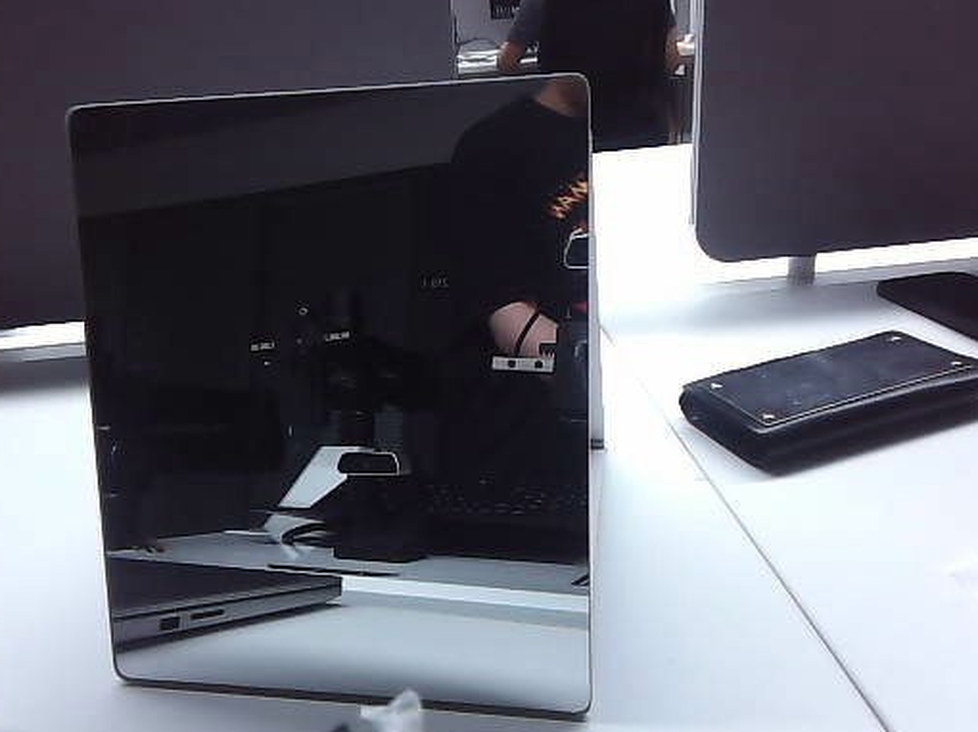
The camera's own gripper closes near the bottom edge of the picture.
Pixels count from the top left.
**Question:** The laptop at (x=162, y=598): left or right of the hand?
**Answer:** Left

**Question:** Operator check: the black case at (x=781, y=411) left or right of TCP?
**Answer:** Right

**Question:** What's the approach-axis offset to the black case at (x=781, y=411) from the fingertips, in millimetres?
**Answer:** 350 millimetres

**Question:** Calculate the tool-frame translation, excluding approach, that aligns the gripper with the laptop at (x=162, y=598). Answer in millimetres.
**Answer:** Left 107 millimetres; down 170 millimetres

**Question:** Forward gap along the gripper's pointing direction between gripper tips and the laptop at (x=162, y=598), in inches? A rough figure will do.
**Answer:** 7 inches

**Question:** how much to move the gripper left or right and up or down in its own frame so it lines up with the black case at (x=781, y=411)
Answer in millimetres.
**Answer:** Right 189 millimetres; down 182 millimetres

